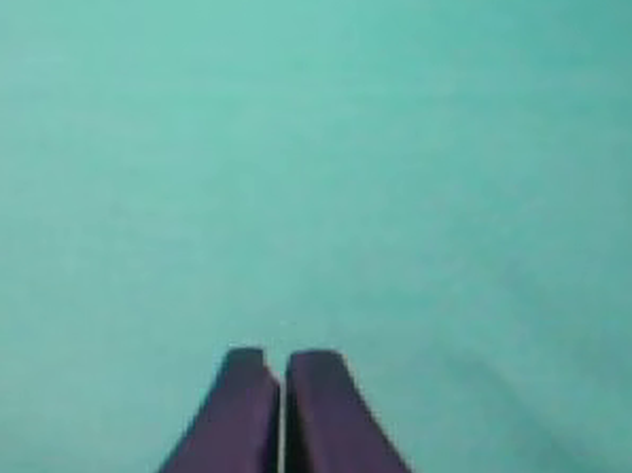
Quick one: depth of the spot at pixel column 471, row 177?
33.8 centimeters
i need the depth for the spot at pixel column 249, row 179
33.4 centimeters
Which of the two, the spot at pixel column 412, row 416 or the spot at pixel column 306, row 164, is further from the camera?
The spot at pixel column 306, row 164
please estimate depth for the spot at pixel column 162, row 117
35.6 centimeters
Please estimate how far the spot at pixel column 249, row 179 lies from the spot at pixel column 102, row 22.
11.2 centimeters
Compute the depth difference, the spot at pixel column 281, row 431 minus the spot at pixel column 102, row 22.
-29.6 centimeters
